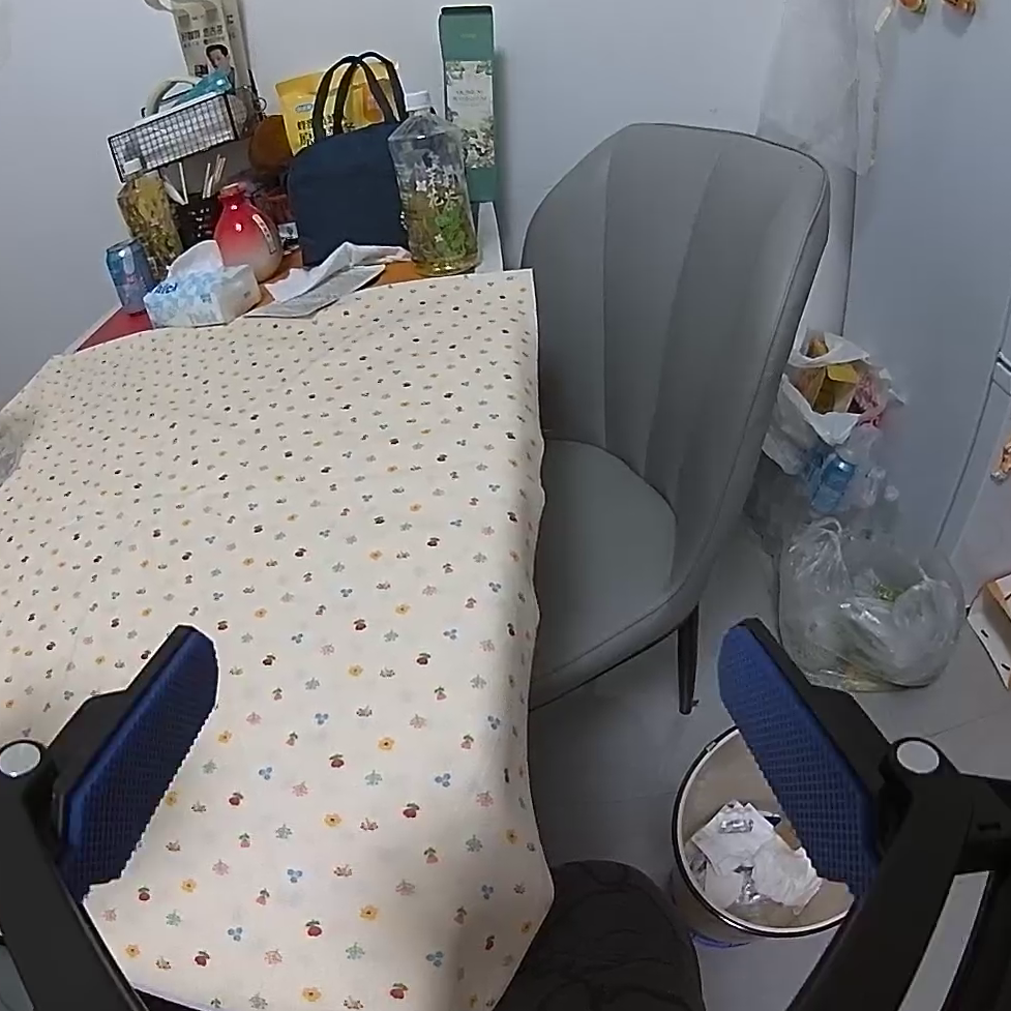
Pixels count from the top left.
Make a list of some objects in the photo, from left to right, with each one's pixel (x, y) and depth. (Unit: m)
1. blue can: [126, 262]; 0.845 m
2. tissue pack: [202, 296]; 0.735 m
3. red vase: [243, 235]; 0.828 m
4. dark blue handbag: [343, 187]; 0.793 m
5. clear plastic water bottle: [426, 150]; 0.691 m
6. green box: [466, 33]; 0.890 m
7. gray chair: [674, 267]; 0.740 m
8. trash can: [726, 770]; 0.581 m
9. clear plastic bag: [858, 614]; 0.877 m

